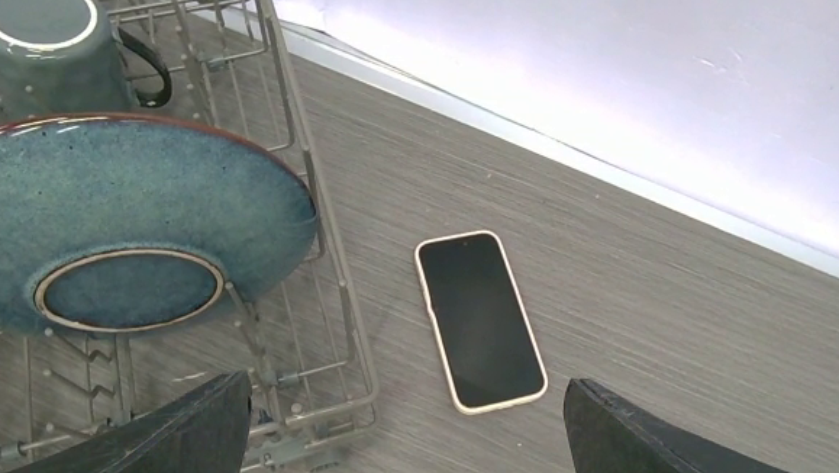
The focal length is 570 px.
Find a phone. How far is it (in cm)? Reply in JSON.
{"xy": [481, 321], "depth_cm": 45.9}
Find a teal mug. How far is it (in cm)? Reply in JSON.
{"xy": [36, 34], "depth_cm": 37.8}
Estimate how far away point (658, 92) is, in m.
0.49
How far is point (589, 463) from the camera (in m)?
0.13
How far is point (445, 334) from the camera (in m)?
0.45
